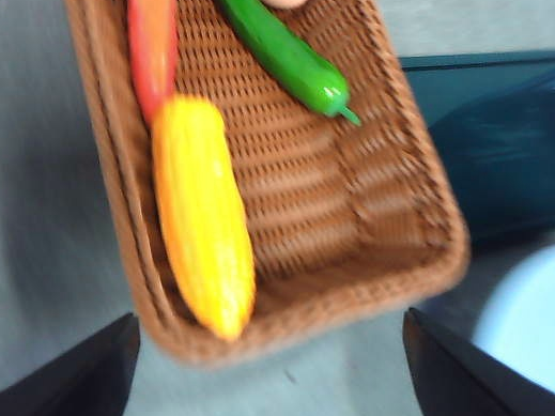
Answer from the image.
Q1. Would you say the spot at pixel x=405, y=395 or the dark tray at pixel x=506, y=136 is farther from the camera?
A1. Farther: the dark tray at pixel x=506, y=136

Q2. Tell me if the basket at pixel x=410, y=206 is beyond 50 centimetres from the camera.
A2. No.

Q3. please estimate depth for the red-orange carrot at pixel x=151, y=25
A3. 29.2 centimetres, roughly.

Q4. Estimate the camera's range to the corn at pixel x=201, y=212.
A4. It's about 24.7 centimetres away.

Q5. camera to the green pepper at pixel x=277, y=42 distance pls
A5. The camera is 33.3 centimetres from the green pepper at pixel x=277, y=42.

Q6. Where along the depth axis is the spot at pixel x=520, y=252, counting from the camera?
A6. Estimated at 38.5 centimetres.

